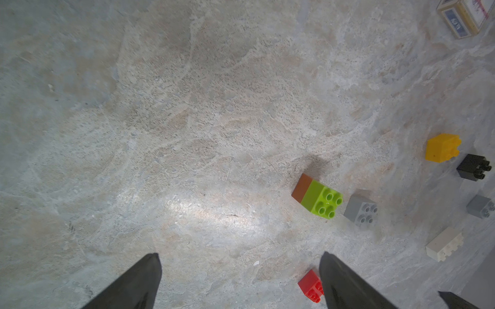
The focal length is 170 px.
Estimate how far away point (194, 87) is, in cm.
15.2
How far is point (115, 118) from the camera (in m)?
0.14
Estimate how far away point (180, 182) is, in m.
0.17
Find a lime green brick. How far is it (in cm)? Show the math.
Position in the image: (322, 200)
Edge pixels: (305, 192), (336, 208)
Size in the image = sqrt((336 - 305)**2 + (208 - 192)**2) = 35 px
Real size ~ 3.7 cm
Distance = focal length * real size / size in the image = 170 * 3.7 / 35 = 18.0 cm
